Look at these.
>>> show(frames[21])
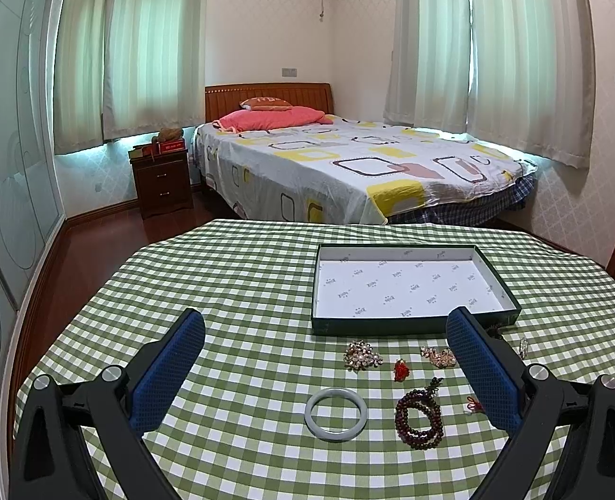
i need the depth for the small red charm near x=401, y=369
Looks like 330 mm.

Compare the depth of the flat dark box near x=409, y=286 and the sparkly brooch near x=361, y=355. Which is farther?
The farther one is the flat dark box.

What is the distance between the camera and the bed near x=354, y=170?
Looks like 925 mm.

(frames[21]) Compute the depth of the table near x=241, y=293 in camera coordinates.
I'd estimate 494 mm.

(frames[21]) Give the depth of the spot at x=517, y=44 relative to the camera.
Depth: 1089 mm.

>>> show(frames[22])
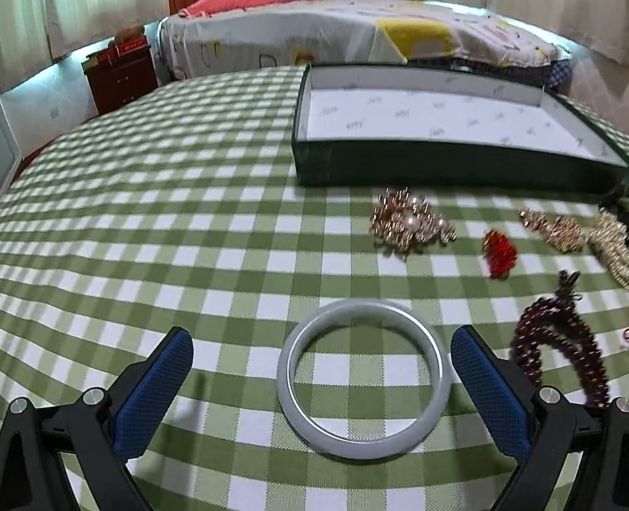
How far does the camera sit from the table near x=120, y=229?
Around 192 mm.

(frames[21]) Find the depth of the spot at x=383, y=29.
Close to 1984 mm.

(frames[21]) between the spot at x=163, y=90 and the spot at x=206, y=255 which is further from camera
It would be the spot at x=163, y=90.

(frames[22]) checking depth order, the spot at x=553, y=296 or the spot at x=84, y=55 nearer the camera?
The spot at x=553, y=296 is closer.

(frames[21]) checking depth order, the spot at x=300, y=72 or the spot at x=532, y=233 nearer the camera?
The spot at x=532, y=233 is in front.

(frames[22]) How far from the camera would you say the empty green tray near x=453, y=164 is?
189 mm, roughly.

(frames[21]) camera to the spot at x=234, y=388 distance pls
328 mm.

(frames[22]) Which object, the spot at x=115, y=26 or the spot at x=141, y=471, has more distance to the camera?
The spot at x=115, y=26.

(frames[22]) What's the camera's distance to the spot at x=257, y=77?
Roughly 394 mm.

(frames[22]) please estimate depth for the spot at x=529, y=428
The depth is 56 mm.

